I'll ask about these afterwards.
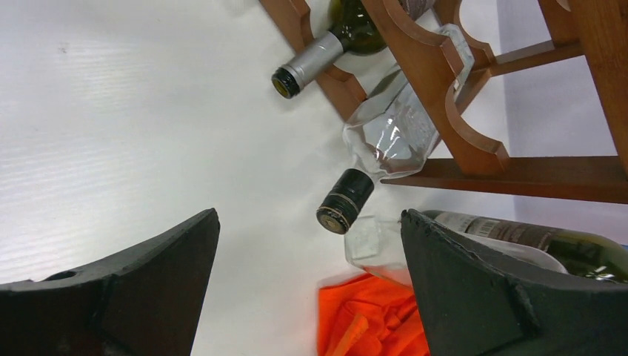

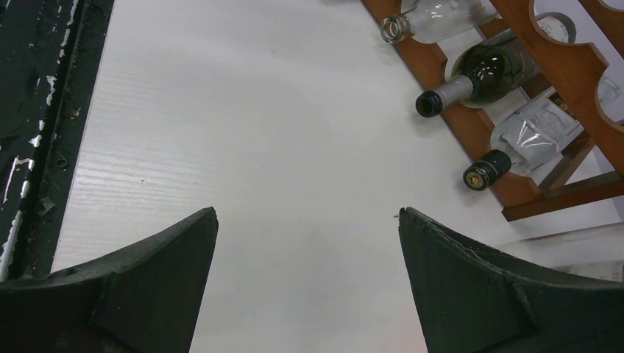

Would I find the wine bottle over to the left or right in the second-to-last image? right
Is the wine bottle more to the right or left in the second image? right
